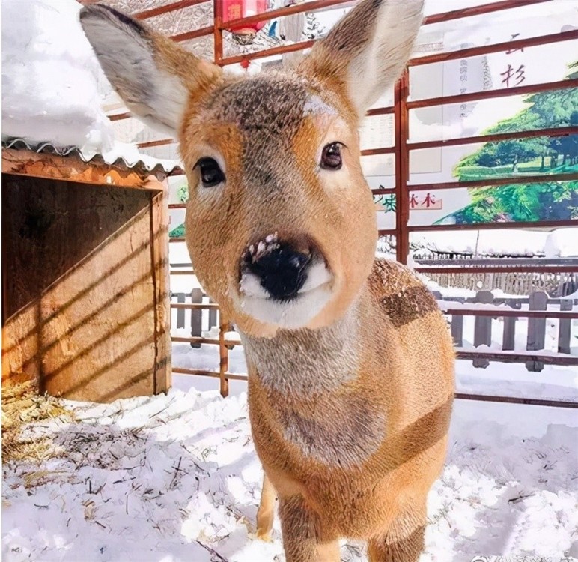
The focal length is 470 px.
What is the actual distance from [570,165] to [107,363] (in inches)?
174

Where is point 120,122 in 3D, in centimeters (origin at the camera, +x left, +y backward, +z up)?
(180, -504, 170)

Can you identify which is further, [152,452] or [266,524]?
[152,452]

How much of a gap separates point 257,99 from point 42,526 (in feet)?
8.11

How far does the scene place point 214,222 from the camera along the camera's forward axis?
1.10m

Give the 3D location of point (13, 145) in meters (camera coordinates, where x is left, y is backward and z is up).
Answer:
(1.83, -3.13, 0.90)

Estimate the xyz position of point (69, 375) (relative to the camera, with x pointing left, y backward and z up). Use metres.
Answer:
(2.21, -4.72, -0.94)

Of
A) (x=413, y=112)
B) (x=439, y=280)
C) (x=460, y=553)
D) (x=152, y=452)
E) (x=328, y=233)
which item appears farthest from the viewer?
(x=439, y=280)

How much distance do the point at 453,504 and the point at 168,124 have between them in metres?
2.54

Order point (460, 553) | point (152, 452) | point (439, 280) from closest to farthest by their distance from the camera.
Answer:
point (460, 553), point (152, 452), point (439, 280)

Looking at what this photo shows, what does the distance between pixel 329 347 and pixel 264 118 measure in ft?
1.89

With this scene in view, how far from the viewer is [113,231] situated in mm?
4492

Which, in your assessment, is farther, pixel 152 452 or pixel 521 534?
pixel 152 452

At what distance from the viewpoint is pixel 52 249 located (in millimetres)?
4754

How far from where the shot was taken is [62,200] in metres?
4.70

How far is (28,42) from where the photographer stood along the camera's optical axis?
129 inches

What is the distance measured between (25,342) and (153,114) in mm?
4266

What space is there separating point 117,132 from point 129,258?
1341 mm

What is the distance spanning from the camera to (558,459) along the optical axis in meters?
3.15

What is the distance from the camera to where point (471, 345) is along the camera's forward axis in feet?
15.8

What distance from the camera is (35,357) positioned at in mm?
4816

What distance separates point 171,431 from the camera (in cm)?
377

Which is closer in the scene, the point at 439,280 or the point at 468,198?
the point at 468,198
